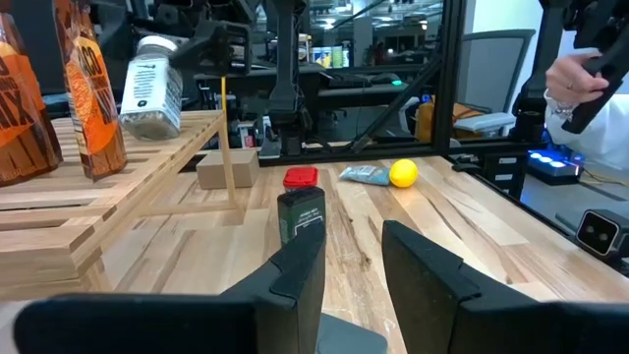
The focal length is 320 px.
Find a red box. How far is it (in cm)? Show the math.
Location: (302, 176)
Endpoints: (284, 179), (316, 179)
Apparent size = 316 - 284 = 32 px
Actual size ≈ 4.7 cm
Depth = focal length × actual size / apparent size = 320 × 4.7 / 32 = 47.0 cm
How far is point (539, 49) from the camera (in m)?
0.732
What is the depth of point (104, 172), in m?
0.233
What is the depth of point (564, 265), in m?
0.390
